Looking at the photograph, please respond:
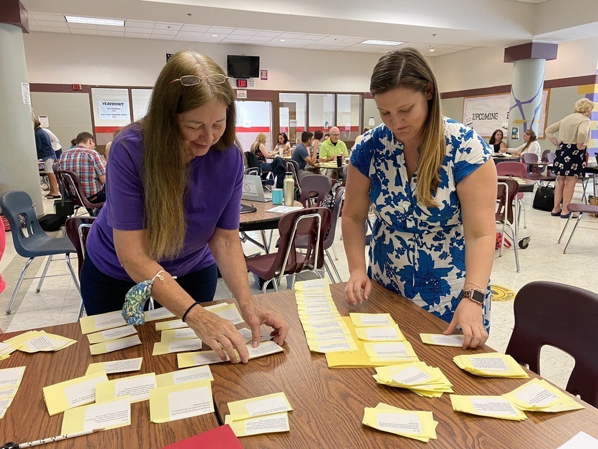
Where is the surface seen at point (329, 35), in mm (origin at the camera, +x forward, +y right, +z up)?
(9398, 643, 4042)

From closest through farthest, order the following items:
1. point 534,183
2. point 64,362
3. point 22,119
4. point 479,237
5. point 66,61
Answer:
point 64,362 → point 479,237 → point 534,183 → point 22,119 → point 66,61

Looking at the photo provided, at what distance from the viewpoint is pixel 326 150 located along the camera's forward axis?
28.9 ft

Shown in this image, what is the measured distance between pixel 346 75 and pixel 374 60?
901 millimetres

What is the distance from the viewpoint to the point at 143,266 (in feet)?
3.96

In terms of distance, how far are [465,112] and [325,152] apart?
20.1ft

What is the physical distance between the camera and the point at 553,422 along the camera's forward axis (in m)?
0.88

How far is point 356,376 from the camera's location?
3.47ft

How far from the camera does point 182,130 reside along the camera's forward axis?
1218mm

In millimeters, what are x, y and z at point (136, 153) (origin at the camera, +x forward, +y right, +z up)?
(1212, -449, 196)

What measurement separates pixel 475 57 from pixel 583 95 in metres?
3.29

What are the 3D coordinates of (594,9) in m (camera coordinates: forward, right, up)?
(7.50, 5.05, 3.66)

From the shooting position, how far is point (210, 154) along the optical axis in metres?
1.37

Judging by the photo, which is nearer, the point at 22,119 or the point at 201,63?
the point at 201,63

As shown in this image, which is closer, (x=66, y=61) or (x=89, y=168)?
(x=89, y=168)

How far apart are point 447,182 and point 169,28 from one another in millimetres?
9515

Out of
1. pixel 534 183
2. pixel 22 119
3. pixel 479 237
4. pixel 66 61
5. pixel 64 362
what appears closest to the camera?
pixel 64 362

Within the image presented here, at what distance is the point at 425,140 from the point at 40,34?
11135mm

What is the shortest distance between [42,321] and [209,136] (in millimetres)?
2752

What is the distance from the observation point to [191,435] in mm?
860

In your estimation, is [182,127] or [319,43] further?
[319,43]

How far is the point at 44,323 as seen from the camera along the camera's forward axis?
10.4 feet

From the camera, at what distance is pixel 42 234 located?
3805 mm
